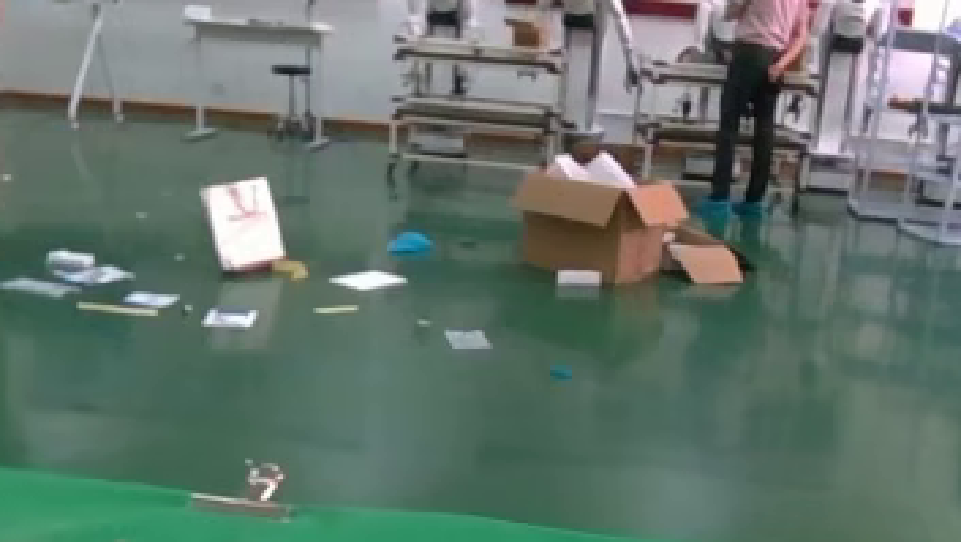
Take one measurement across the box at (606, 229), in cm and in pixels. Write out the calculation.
Actual size ≈ 58.6 cm
Edge pixels: (524, 222), (663, 235)
Size in the image = sqrt((663 - 524)^2 + (235 - 222)^2) = 140 px
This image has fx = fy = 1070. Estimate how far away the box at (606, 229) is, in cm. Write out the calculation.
Depth = focal length * actual size / size in the image = 1070 * 58.6 / 140 = 447.9 cm
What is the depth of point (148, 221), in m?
4.746
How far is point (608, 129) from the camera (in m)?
6.022
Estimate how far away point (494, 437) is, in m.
2.934
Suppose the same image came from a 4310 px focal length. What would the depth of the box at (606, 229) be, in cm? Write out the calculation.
Depth = focal length * actual size / size in the image = 4310 * 58.6 / 140 = 1804.0 cm
